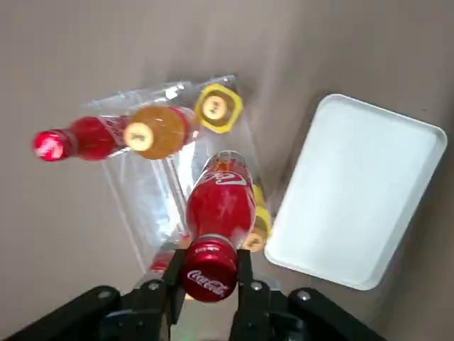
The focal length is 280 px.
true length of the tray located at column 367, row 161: 14.9 inches
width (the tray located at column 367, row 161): 10.6 inches
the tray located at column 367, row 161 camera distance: 22.0 inches
